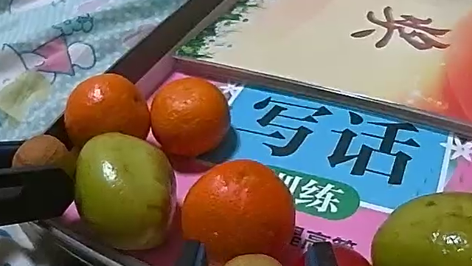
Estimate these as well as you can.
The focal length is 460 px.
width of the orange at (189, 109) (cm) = 3
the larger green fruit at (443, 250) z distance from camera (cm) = 12
